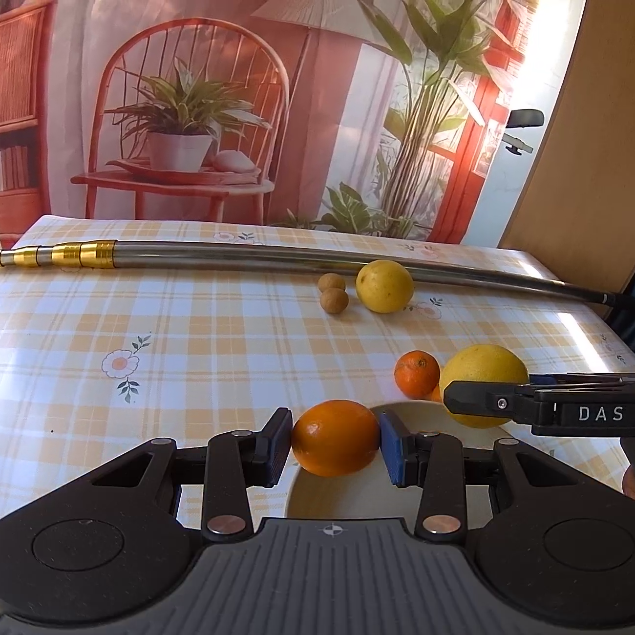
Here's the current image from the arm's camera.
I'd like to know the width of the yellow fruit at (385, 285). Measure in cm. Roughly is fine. I'd estimate 6 cm.
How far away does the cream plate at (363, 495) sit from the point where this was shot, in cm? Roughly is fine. About 22 cm from the camera.
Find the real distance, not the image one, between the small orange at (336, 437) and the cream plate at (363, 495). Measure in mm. 112 mm or so.
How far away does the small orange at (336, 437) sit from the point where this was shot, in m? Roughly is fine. The depth is 0.13 m.
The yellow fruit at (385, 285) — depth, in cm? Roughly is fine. 35 cm from the camera.
